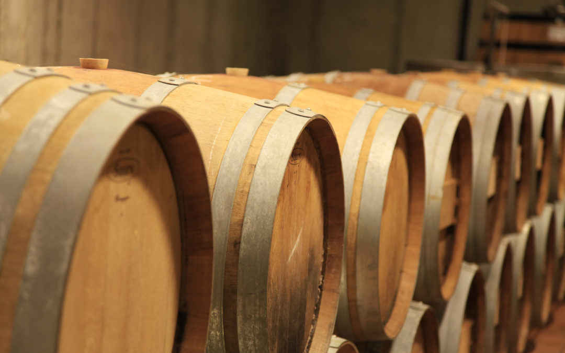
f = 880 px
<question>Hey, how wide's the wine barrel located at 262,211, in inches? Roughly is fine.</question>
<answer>25</answer>
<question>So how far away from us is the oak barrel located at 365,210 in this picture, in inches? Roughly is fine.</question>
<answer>91</answer>
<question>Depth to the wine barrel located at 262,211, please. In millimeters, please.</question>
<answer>1853</answer>
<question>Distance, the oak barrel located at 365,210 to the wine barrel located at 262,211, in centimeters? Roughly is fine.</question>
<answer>52</answer>
